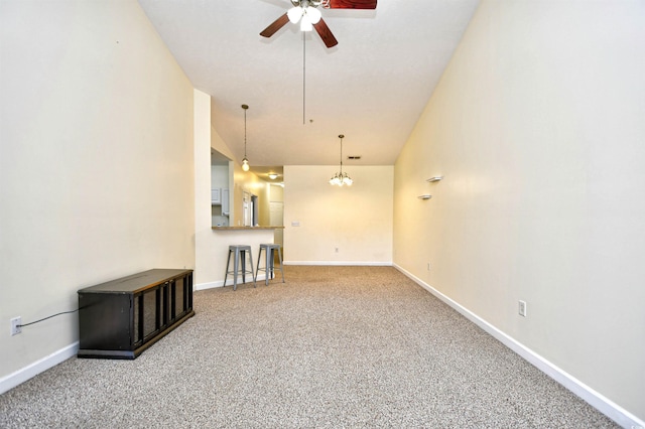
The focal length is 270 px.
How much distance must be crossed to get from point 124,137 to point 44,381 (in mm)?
2072

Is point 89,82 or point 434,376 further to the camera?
point 89,82

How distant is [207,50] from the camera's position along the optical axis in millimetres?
3602

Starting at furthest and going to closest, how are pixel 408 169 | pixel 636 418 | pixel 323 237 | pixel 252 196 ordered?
pixel 252 196
pixel 323 237
pixel 408 169
pixel 636 418

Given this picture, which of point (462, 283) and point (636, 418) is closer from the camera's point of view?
point (636, 418)

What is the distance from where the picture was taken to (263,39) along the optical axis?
345 centimetres

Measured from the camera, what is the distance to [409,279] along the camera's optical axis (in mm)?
5215

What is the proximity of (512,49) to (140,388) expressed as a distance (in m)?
3.81

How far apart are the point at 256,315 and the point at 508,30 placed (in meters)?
3.75

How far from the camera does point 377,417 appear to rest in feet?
4.75

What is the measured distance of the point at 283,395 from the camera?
5.36 ft

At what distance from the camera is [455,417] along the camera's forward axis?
146 centimetres

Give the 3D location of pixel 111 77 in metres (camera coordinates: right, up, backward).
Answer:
(-1.96, 1.28, -2.49)

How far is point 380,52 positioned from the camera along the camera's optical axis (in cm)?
358

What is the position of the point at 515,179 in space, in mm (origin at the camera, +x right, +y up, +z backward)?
(1616, 291, -2246)

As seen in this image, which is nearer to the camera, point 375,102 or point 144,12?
point 144,12

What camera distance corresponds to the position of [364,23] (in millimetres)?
3211

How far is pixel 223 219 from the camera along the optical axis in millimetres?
6785

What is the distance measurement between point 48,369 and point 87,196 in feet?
4.22

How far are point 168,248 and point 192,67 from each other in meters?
2.58

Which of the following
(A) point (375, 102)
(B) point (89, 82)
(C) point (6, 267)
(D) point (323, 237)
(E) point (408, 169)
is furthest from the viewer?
(D) point (323, 237)

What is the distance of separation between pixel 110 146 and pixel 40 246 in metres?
1.05

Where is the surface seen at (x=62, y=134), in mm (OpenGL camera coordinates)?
(-1950, 602, -2016)
